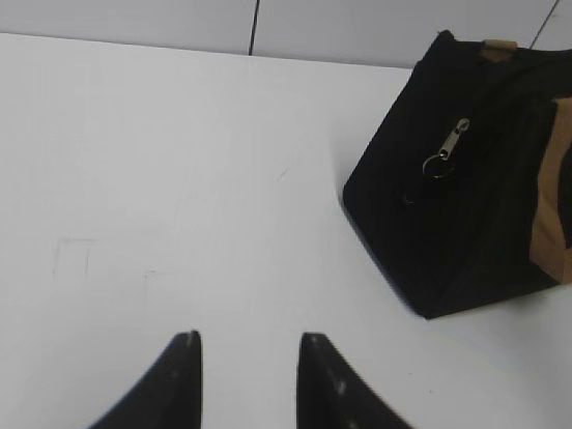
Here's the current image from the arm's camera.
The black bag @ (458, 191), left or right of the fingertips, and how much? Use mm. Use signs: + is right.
+135
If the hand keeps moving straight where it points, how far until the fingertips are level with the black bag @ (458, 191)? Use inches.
8.6
